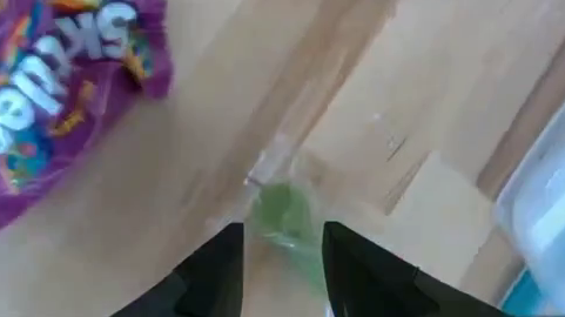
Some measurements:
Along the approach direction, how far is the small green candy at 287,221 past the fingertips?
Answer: about 0.018 m
